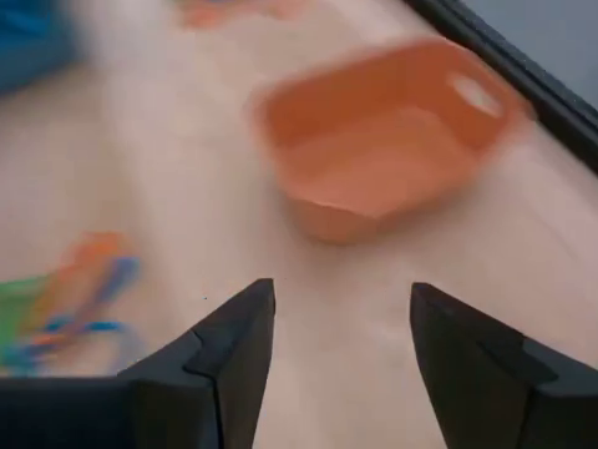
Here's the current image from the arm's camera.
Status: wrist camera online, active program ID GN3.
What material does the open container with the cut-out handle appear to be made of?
Plastic, by its appearance
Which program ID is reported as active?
The active program ID is GN3.
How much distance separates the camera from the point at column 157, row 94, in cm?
I'd estimate 34.2 centimeters.
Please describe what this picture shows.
A blurred view from above a pale surface shows an orange basket, several colourful items at the left, and two dark gripper fingers in the foreground.
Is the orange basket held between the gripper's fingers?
No, the orange basket is not held between the gripper's fingers.
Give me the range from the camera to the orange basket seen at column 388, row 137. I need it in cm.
About 30.1 centimeters.
